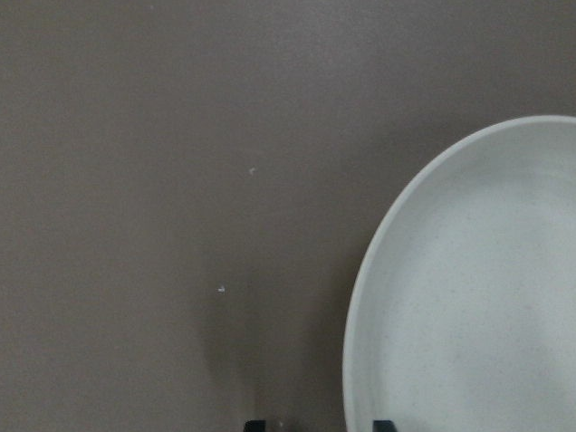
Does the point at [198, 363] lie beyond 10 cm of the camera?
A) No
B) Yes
B
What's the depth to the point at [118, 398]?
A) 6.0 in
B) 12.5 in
A
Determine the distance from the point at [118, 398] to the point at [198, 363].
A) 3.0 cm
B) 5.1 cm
A
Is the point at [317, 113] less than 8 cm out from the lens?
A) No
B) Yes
A
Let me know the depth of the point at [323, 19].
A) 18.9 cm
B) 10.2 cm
A
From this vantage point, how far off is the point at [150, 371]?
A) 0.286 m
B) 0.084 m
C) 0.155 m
C
